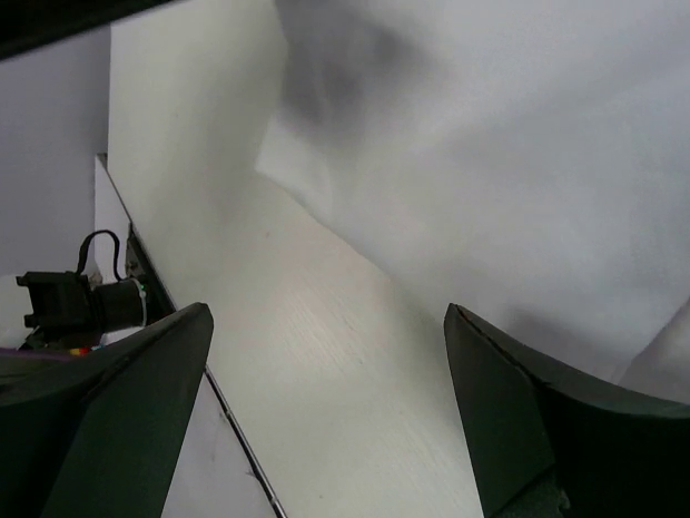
> Of the spot at pixel (427, 69) and the spot at pixel (398, 306), which is a longer way from the camera?
spot at pixel (398, 306)
> Between the spot at pixel (567, 252) and the spot at pixel (187, 357), what's closest to the camera?
spot at pixel (187, 357)
> Report the depth value at the spot at pixel (1, 155). Answer in m. A rough figure will do. Just the number.
0.64
> Is the spot at pixel (482, 275) more distant from the camera than 0.4 m?
no
> So how far is the spot at pixel (1, 155) from the spot at pixel (427, 69)? Answer in m. A rough figure will do. Just the number.
0.71
> Report the depth value at the spot at pixel (522, 17). Answer in m. A rough figure will do. Just the number.
0.16
> how far is it the spot at pixel (567, 252) to the spot at pixel (522, 17)
Answer in m. A rough figure will do. Just the number.
0.09
